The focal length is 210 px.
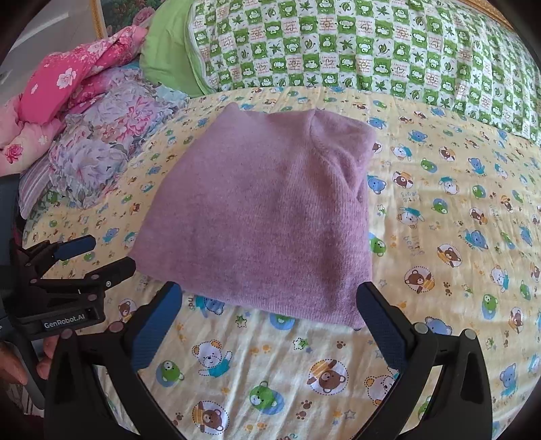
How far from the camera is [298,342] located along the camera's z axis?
14.5 cm

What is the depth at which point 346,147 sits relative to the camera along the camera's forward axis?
18.1 cm

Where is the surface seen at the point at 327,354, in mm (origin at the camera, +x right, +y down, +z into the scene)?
(46, 102, 134)

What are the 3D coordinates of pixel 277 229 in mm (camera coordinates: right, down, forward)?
(7, 5, 150)

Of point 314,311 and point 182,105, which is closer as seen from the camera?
point 314,311

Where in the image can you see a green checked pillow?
(372, 51)

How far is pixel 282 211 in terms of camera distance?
15.4cm

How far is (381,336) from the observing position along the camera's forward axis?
73mm

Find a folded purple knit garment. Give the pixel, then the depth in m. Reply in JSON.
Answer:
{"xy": [267, 217], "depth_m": 0.156}

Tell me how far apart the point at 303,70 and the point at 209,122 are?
24.6 cm

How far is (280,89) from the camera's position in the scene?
1.369 feet

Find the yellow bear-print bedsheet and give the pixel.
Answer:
[450,237]

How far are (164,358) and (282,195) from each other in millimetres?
178

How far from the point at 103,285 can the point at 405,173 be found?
1.192ft

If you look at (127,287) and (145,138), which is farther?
(145,138)

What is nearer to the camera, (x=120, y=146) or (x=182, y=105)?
(x=120, y=146)

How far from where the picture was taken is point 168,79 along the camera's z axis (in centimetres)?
49.8

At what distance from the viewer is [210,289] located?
0.16 metres

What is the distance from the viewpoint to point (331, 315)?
124 mm

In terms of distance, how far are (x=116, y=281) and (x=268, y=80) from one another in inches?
20.41
